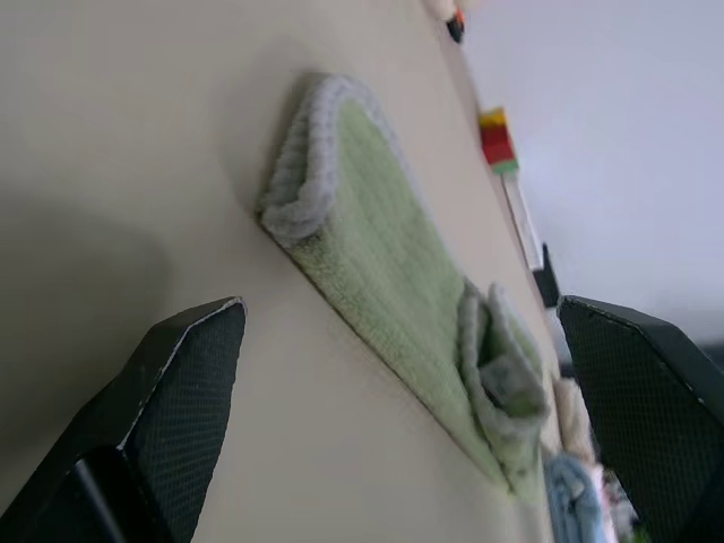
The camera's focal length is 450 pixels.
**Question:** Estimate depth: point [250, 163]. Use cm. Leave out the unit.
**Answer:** 12.7

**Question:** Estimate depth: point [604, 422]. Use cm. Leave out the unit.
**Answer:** 8.2

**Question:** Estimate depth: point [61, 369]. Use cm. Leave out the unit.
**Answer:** 7.1

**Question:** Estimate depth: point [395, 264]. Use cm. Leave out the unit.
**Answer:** 19.6

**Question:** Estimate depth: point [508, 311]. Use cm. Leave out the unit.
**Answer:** 28.5

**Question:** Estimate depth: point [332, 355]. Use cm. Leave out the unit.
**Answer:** 14.4

